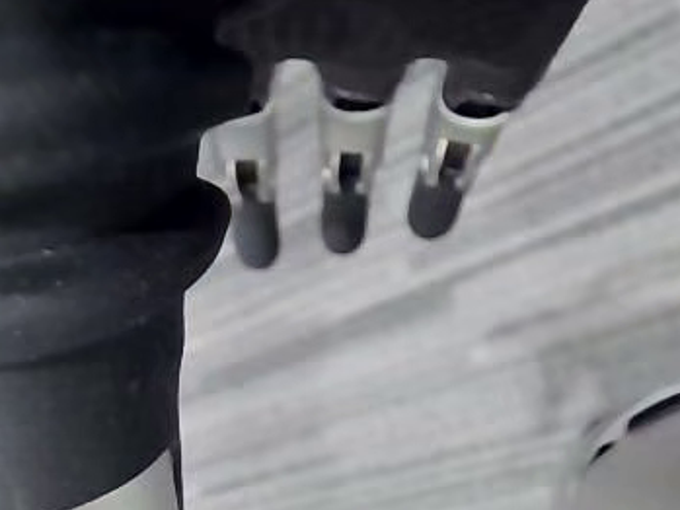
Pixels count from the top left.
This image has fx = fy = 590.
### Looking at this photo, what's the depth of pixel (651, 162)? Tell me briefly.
Close to 54.6 centimetres.

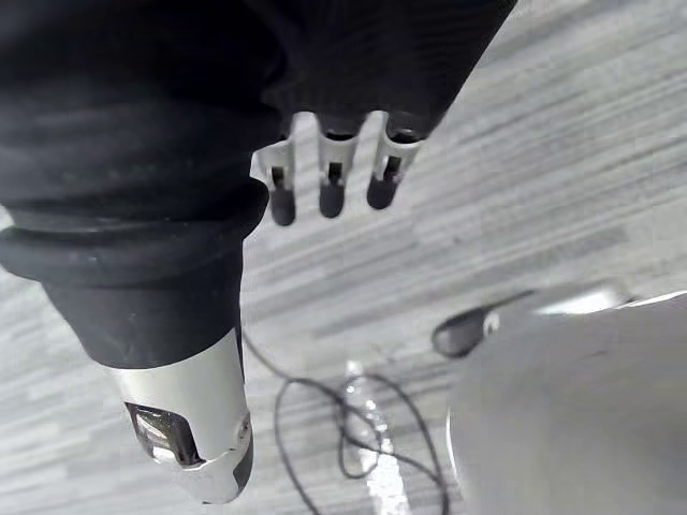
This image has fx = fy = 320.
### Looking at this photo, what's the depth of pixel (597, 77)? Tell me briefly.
Close to 53.7 centimetres.

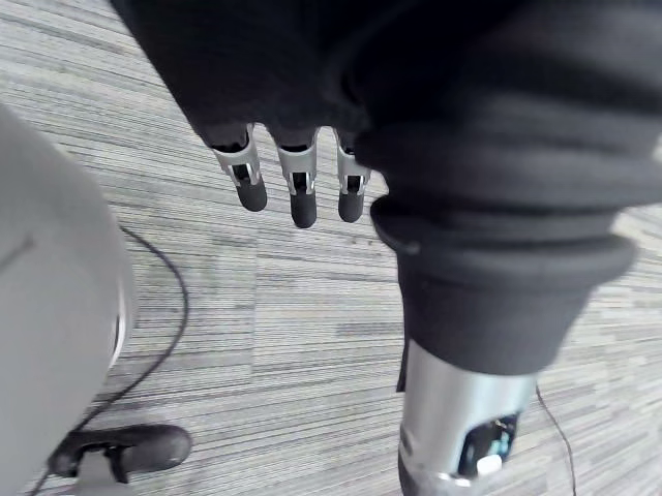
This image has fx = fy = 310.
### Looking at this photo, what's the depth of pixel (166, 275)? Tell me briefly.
Close to 53.9 centimetres.

